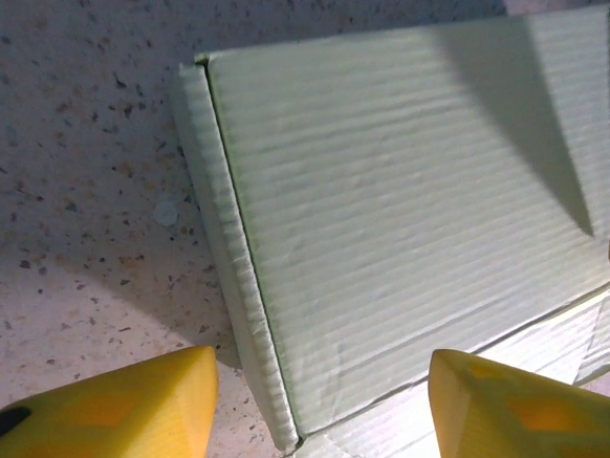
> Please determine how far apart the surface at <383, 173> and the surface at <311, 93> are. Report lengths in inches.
My estimate is 1 in.
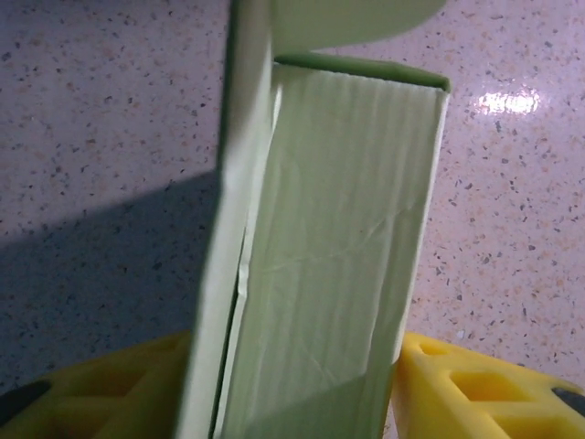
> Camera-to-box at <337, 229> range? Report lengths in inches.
Approximately 3 in.
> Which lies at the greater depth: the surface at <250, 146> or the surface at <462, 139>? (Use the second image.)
The surface at <462, 139> is deeper.
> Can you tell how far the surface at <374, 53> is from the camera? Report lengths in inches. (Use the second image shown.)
Maybe 7 in.
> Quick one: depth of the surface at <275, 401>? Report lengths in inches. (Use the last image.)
Its depth is about 3 in.
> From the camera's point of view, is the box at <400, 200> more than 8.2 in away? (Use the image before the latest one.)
nope
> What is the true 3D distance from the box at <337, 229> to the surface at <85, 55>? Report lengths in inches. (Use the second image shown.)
Looks like 7 in.
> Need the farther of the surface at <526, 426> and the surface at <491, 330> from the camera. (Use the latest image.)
Probably the surface at <491, 330>.
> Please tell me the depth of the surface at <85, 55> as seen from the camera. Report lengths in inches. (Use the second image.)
Somewhere near 7 in.
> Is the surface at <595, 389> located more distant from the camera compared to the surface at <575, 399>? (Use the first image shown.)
yep
